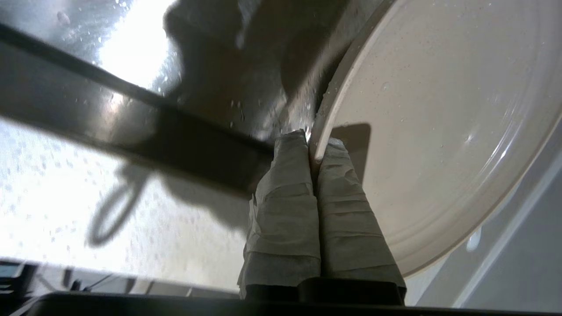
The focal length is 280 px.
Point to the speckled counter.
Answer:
[88, 184]

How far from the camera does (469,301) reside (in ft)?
1.263

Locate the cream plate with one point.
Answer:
(439, 131)
